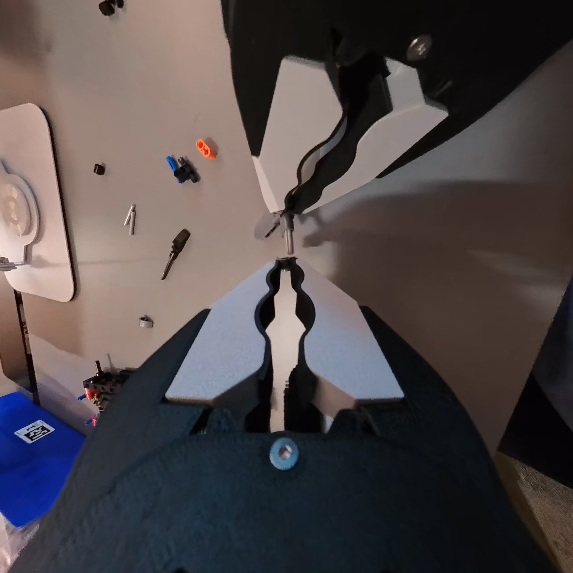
How far are the white board at <40, 201> and the orange connector at <206, 149> from each other? Tell me briefly. -> The distance is about 26 cm.
Tell me if the orange connector at <206, 149> is farther away than the thin grey axle at <289, 240>. -> Yep
I'm checking: the grey bush at <146, 321> further than 40 cm from the camera? -> Nope
Checking: how far is the white board at <40, 201> from my camera right now? Tell me briefly. -> 29 cm.
Any idea how far the grey bush at <146, 321> is from the part-built assembly at <102, 387>? Tell me briefly. -> Around 11 cm.
